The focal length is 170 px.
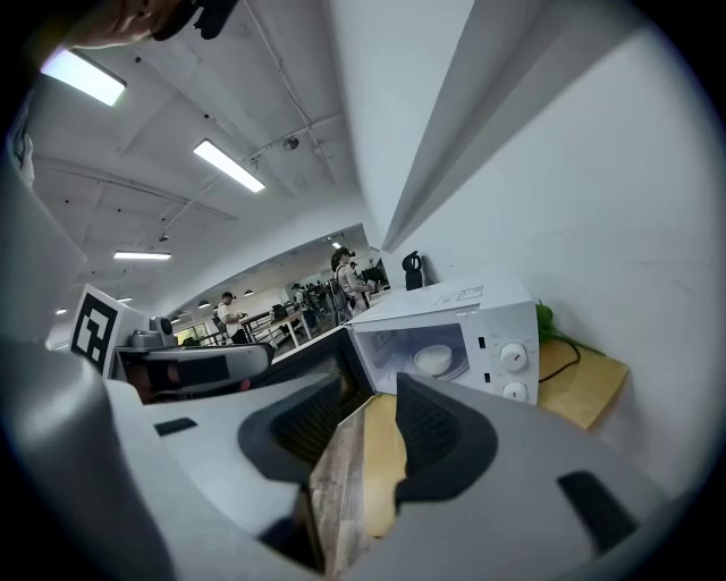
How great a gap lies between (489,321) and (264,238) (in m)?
4.196

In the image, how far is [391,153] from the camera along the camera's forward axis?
0.799 meters

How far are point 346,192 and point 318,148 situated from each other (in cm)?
131.1

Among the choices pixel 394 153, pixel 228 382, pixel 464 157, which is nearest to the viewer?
pixel 228 382

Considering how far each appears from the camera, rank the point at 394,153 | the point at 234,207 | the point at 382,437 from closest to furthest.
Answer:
the point at 382,437 → the point at 394,153 → the point at 234,207

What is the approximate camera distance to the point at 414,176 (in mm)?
764

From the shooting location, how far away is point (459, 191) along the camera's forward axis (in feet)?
2.130

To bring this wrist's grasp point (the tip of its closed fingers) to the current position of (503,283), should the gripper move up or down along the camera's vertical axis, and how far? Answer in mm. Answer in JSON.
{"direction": "up", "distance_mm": 67}

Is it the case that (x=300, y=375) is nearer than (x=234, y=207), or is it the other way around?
(x=300, y=375)

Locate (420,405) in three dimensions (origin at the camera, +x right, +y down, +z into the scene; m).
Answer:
(0.028, 0.061, 0.078)

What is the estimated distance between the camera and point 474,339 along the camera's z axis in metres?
0.273

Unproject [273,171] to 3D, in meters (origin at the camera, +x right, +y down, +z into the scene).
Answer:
(-1.582, -2.035, 2.397)

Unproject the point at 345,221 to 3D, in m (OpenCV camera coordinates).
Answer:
(-0.429, -1.426, 3.419)

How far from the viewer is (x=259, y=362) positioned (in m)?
0.127

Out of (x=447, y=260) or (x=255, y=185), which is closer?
(x=447, y=260)

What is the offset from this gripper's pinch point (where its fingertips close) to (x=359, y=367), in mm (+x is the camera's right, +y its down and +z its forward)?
(-14, 176, 377)

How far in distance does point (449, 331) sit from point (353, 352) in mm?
371

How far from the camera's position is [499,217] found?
19.23 inches

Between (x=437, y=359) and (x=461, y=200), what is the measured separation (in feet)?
2.276

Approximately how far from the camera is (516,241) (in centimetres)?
45.1

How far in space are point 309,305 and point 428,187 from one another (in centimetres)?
452.8

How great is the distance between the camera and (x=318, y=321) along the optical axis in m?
4.652

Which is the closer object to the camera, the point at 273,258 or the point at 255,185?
the point at 255,185

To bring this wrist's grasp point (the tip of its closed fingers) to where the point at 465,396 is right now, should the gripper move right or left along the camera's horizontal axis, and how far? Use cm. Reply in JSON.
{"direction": "right", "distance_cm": 5.4}

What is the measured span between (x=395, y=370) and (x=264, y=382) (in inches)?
15.25

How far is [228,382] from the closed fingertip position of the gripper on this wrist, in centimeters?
10.7

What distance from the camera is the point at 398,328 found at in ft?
1.236
